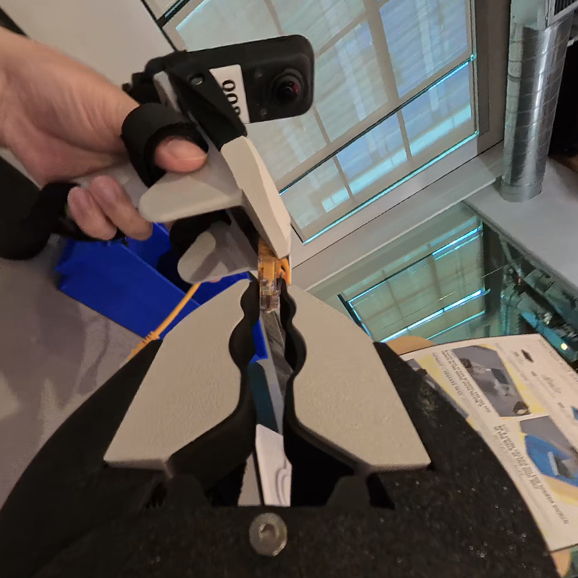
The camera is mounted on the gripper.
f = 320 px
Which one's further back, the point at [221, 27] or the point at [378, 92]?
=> point at [378, 92]
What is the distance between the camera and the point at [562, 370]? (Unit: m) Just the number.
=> 0.56
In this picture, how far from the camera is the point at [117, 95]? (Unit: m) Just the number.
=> 0.16
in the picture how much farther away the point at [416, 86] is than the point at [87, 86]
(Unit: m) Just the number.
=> 2.91
